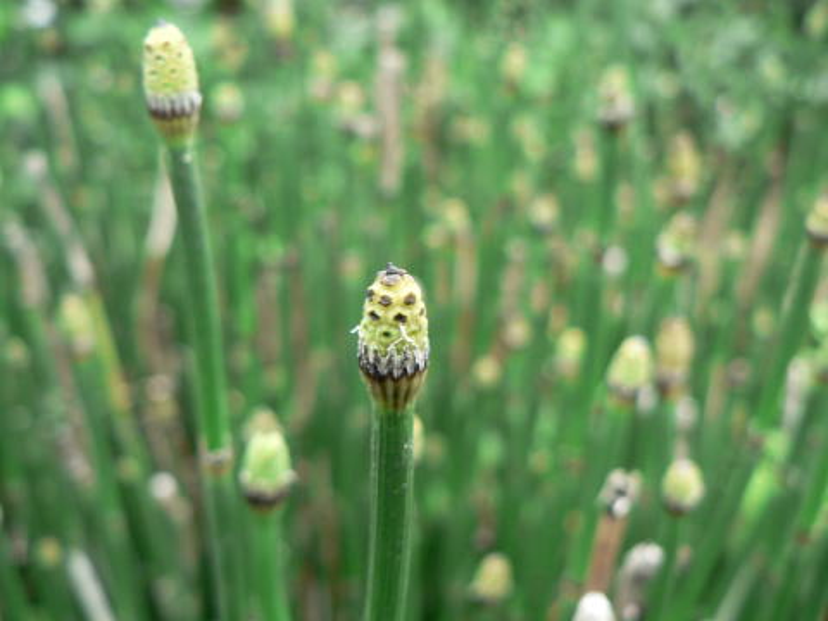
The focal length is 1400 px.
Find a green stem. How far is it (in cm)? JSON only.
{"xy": [200, 299], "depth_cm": 21.3}
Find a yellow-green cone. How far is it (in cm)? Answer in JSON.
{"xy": [394, 338], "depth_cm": 16.0}
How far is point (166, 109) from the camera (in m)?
0.20
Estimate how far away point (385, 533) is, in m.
0.17
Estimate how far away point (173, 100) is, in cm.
20.0
